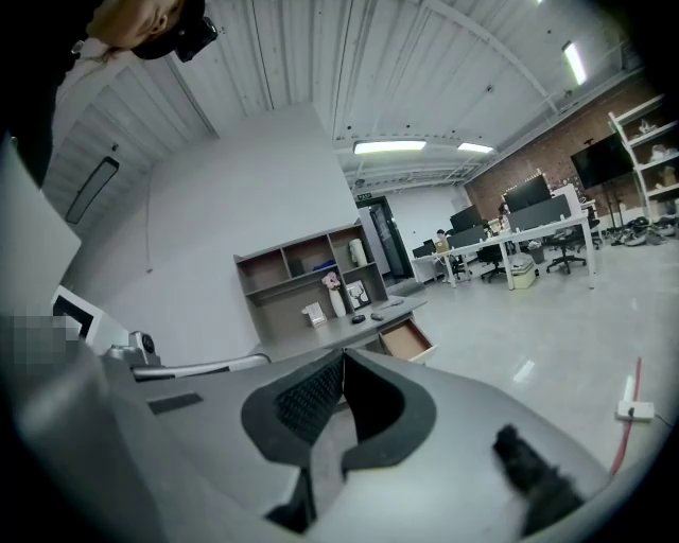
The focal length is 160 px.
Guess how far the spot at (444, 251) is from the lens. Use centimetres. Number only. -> 279.2
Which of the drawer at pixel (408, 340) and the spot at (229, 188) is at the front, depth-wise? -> drawer at pixel (408, 340)
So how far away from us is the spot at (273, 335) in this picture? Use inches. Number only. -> 39.9
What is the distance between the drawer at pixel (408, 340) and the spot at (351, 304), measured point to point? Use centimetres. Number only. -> 41.3
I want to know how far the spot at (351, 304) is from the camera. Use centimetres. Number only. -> 100.7
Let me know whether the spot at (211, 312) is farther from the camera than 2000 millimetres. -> no
